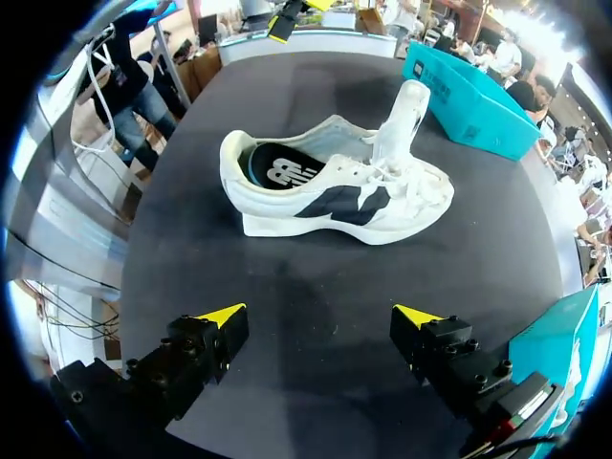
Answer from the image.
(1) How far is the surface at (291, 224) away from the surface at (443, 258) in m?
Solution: 0.208
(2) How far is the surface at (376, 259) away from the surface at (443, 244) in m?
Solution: 0.107
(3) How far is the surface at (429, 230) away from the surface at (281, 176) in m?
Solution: 0.209
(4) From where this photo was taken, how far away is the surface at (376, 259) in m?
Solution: 0.238
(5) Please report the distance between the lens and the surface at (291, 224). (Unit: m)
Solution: 0.229
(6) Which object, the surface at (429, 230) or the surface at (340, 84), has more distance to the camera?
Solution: surface at (340, 84)
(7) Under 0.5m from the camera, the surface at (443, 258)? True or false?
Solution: true
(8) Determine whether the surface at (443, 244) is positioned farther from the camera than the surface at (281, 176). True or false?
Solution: true
